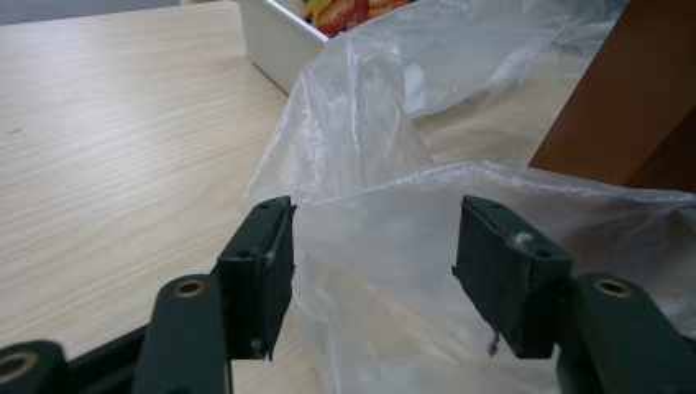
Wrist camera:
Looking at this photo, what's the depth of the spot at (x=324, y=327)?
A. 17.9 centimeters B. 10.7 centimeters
A. 17.9 centimeters
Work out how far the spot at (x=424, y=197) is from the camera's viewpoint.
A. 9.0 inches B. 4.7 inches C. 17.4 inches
B. 4.7 inches
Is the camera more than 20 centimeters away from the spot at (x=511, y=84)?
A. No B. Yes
B. Yes
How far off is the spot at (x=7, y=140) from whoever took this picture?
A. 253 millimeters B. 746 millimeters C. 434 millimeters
A. 253 millimeters
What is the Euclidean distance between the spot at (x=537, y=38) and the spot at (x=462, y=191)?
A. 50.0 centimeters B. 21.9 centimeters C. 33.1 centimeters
B. 21.9 centimeters
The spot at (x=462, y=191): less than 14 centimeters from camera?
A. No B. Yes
B. Yes
